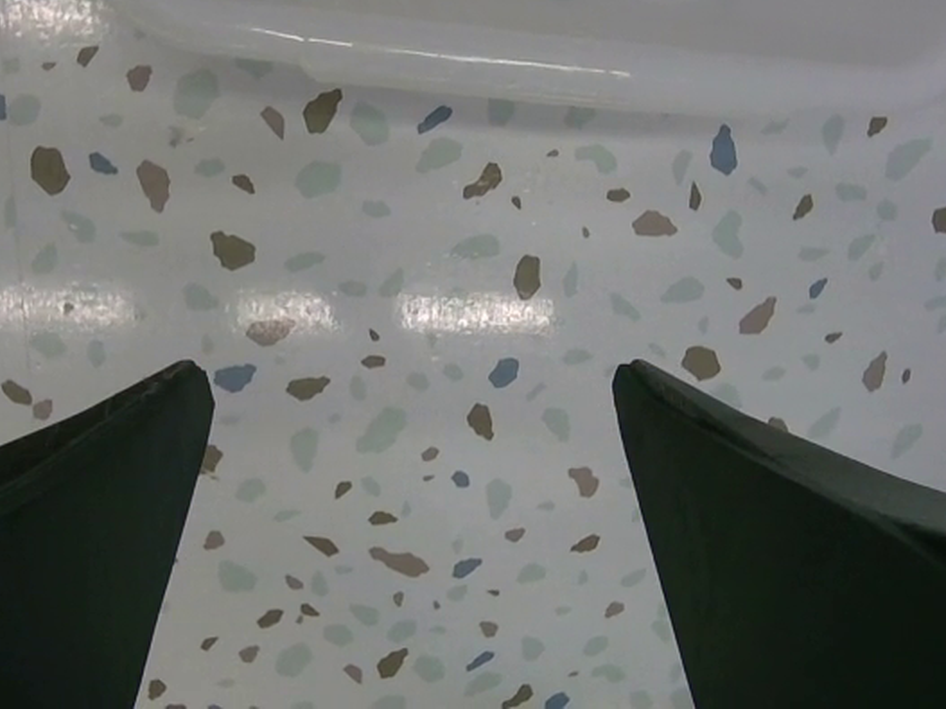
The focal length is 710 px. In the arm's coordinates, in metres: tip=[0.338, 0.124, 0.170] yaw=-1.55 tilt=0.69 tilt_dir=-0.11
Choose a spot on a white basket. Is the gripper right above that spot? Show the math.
White basket: at (546, 43)
Going straight down, the gripper lands at: (373, 259)
Error right in the picture ~ 0.043 m
Error up in the picture ~ 0.075 m
Picture right, in the arm's axes = (cos(yaw), sin(yaw)) = (cos(-1.55), sin(-1.55)) = (0.021, -1.000)
Picture up, in the arm's axes = (-sin(yaw), cos(yaw)) = (1.000, 0.021)
Move = error right * picture right + error up * picture up = 0.043 * (0.021, -1.000) + 0.075 * (1.000, 0.021) = (0.076, -0.041) m
Goal = tip + move = (0.338, 0.124) + (0.076, -0.041) = (0.414, 0.083) m
Distance to move = sqrt(0.076**2 + (-0.041)**2) = 0.086 m
Lined up (within 0.02 m)? 0.086 >= 0.02, so no
